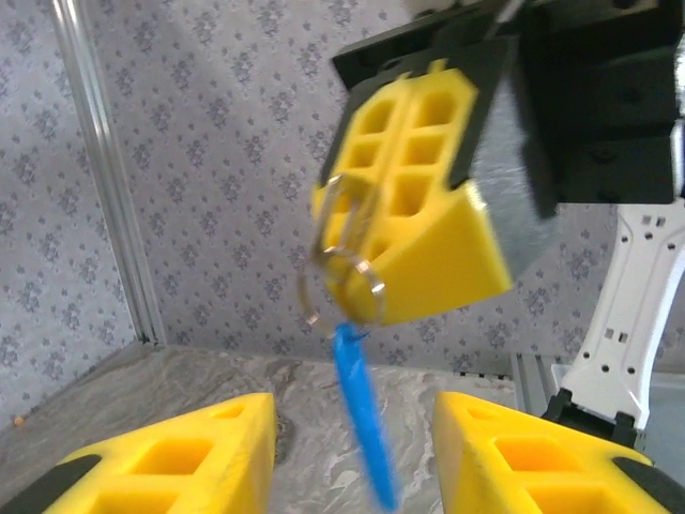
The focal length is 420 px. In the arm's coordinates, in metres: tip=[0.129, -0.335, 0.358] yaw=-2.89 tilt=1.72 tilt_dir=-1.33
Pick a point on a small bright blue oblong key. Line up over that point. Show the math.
Small bright blue oblong key: pixel (346, 342)
Where the gripper would land: below the picture
Gap right in the picture ≈ -0.001 m
Gap up in the picture ≈ 0.014 m
Picture right, in the arm's axes = (cos(yaw), sin(yaw)) = (cos(-2.89), sin(-2.89)) = (-0.969, -0.249)
Picture up, in the arm's axes = (-sin(yaw), cos(yaw)) = (0.249, -0.969)
Move = gap right × picture right + gap up × picture up = -0.001 × (-0.969, -0.249) + 0.014 × (0.249, -0.969) = (0.004, -0.013) m
New position = tip + move = (0.129, -0.335) + (0.004, -0.013) = (0.133, -0.348) m
Length of the move = √(0.004² + (-0.013)²) = 0.014 m
Lined up before the move (within 0.02 m)? 0.014 < 0.02, so yes
